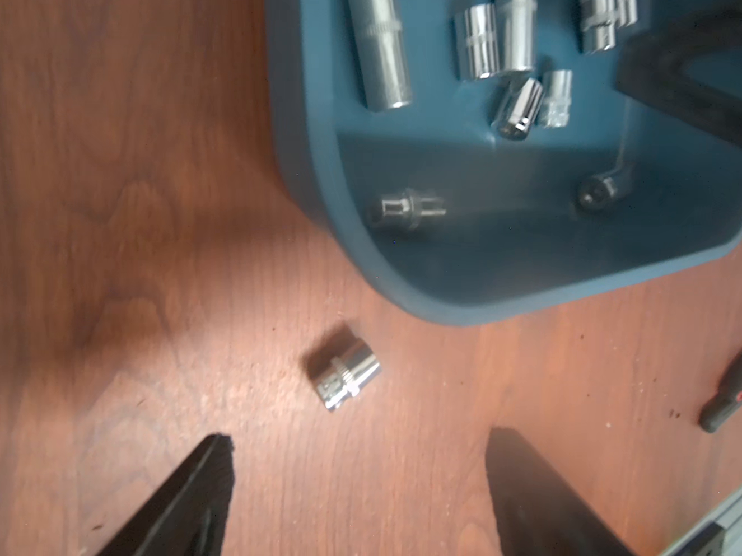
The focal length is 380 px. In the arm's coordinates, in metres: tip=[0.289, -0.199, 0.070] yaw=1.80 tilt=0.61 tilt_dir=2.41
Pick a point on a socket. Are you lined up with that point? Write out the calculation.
Socket: pixel (345, 372)
Spot straight below the gripper: (290, 347)
Gap right in the image ≈ 0.017 m
Gap up in the image ≈ -0.008 m
Image right, in the arm's axes = (cos(yaw), sin(yaw)) = (cos(1.80), sin(1.80)) = (-0.227, 0.974)
Image up, in the arm's axes = (-sin(yaw), cos(yaw)) = (-0.974, -0.227)
Move = gap right × image right + gap up × image up = 0.017 × (-0.227, 0.974) + (-0.008) × (-0.974, -0.227) = (0.004, 0.018) m
New position = tip + move = (0.289, -0.199) + (0.004, 0.018) = (0.293, -0.181) m
Length of the move = √(0.004² + 0.018²) = 0.018 m
Lined up (within 0.02 m)? 0.018 < 0.02, so yes
